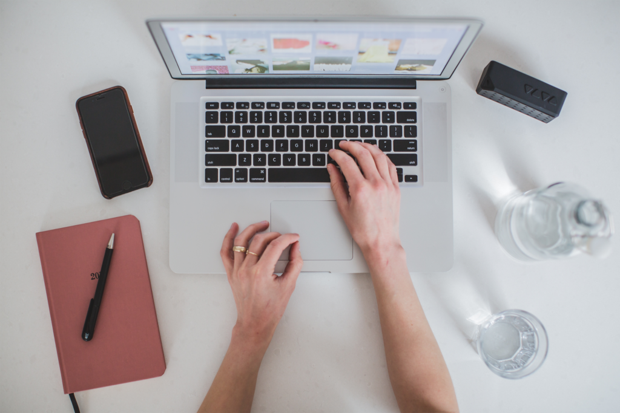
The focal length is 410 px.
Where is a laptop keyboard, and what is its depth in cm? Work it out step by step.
Pixel: (303, 138)
Edges: (202, 144), (419, 129)
Size in pixels = sqrt((419 - 202)**2 + (144 - 129)**2) = 218 px
Real size ~ 27.8 cm
Distance from the camera = focal length * real size / size in pixels = 410 * 27.8 / 218 = 52.3 cm
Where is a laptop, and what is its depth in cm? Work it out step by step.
Pixel: (295, 124)
Edges: (171, 146), (448, 113)
Size in pixels = sqrt((448 - 171)**2 + (146 - 113)**2) = 279 px
Real size ~ 35.6 cm
Distance from the camera = focal length * real size / size in pixels = 410 * 35.6 / 279 = 52.3 cm
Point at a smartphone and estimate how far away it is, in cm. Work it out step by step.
Pixel: (114, 142)
Edges: (99, 92), (129, 191)
Size in pixels = sqrt((129 - 99)**2 + (191 - 92)**2) = 103 px
Real size ~ 13.7 cm
Distance from the camera = focal length * real size / size in pixels = 410 * 13.7 / 103 = 54.5 cm
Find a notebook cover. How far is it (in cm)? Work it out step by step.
Pixel: (117, 310)
Edges: (85, 224), (116, 383)
Size in pixels = sqrt((116 - 85)**2 + (383 - 224)**2) = 162 px
Real size ~ 21.3 cm
Distance from the camera = focal length * real size / size in pixels = 410 * 21.3 / 162 = 53.9 cm
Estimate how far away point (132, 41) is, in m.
0.55
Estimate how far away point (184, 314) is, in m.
0.54
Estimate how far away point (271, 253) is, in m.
0.49
